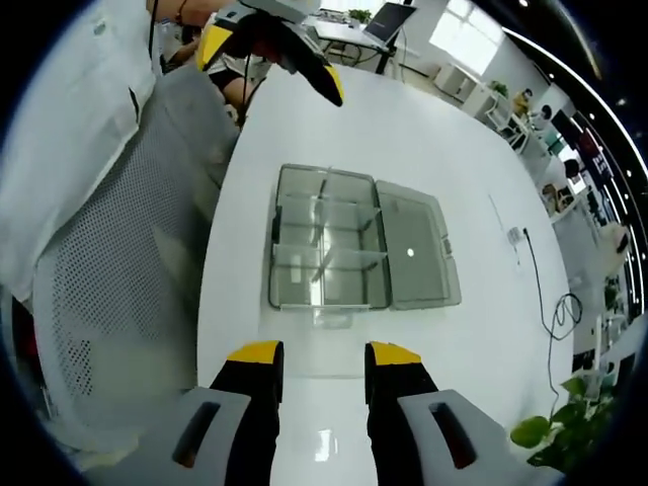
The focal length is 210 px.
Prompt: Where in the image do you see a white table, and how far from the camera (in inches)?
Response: (x=334, y=123), 14.7 inches

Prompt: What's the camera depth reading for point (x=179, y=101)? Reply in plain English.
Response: Around 7.2 inches.

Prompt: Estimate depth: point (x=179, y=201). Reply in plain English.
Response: Depth: 8.4 inches.

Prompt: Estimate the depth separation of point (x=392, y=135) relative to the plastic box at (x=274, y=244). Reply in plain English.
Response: It's 8.1 inches deeper.

